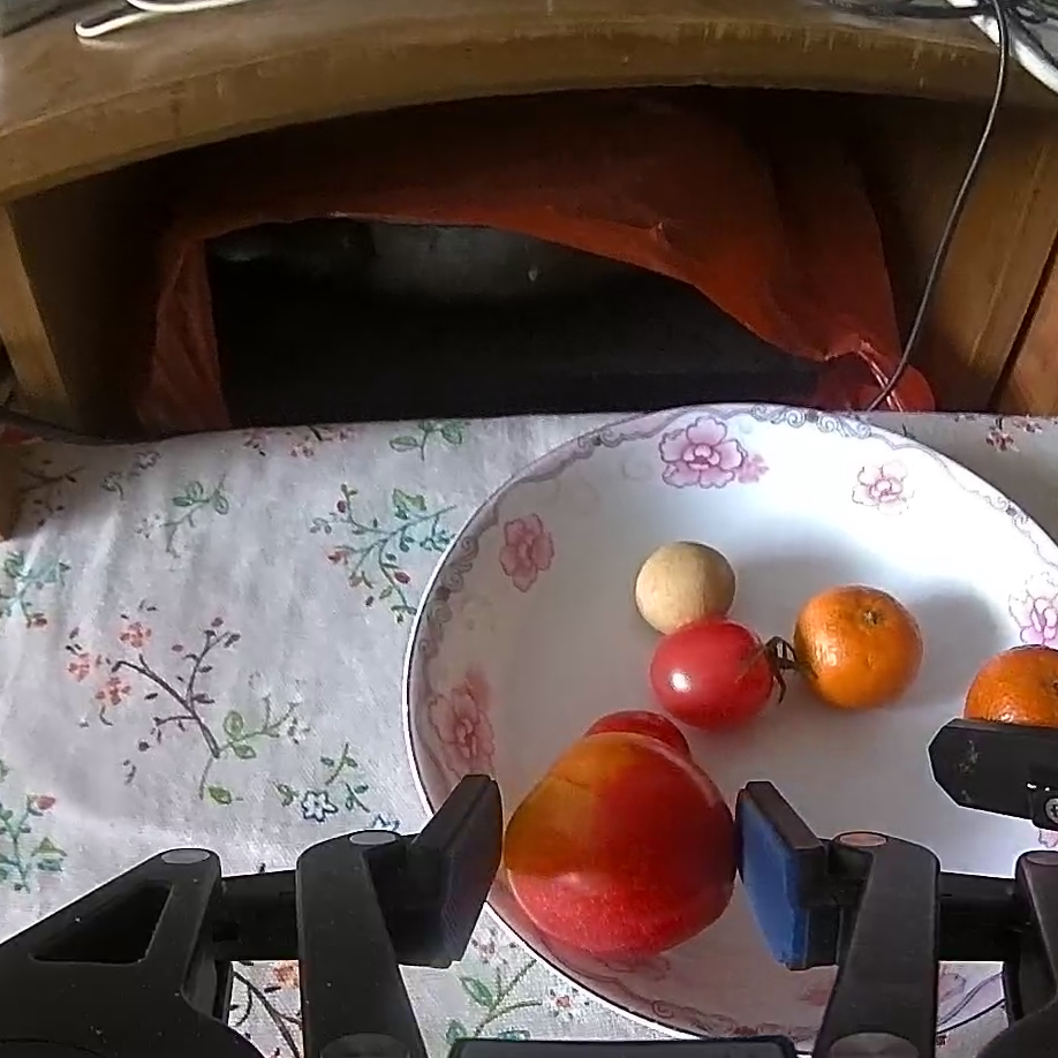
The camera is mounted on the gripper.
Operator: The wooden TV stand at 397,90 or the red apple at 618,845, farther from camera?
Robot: the wooden TV stand
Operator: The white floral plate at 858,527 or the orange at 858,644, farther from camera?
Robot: the white floral plate
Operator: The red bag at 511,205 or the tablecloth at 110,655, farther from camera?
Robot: the red bag
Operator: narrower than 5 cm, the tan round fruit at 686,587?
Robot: yes
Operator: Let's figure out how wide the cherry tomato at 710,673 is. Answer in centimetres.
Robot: 2.9 cm
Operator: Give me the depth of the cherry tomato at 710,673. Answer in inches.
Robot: 8.1 in
